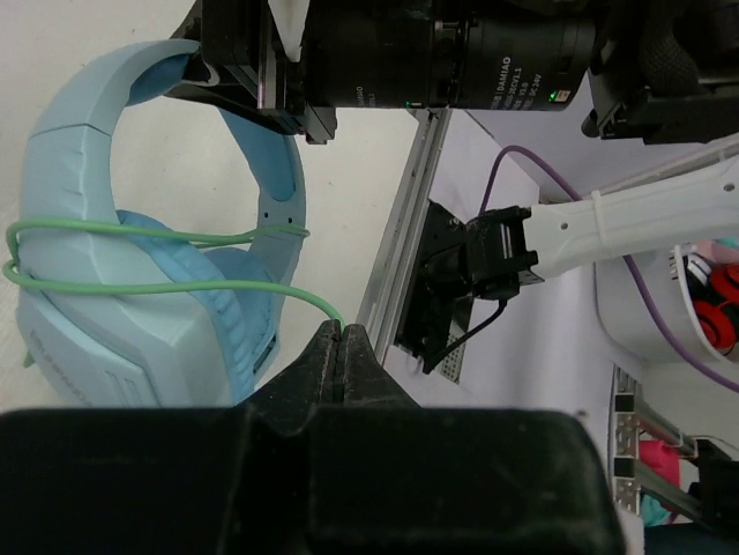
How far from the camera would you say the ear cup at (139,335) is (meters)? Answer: 0.160
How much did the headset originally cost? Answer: The photo doesn't show what the headset cost, so I can't tell.
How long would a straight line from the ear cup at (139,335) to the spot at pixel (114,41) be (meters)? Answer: 0.350
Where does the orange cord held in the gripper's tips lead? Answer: The cord at the gripper's tips is green, not orange, and it leads to the headphones, where it is wrapped around them.
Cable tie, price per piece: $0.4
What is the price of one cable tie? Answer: $0.4 per piece
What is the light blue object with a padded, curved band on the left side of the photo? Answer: It is a pair of over-ear headphones.
